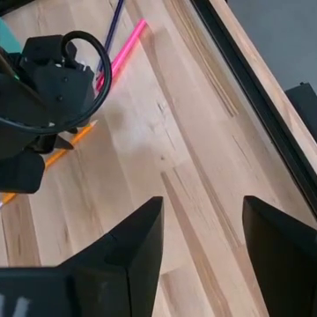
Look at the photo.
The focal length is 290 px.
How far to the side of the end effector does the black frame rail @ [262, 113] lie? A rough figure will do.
9 centimetres to the right

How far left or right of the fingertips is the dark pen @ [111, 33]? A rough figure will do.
12 centimetres to the left

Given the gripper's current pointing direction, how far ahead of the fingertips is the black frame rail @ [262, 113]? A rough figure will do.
26 centimetres

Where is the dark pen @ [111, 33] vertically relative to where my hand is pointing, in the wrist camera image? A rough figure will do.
8 centimetres up

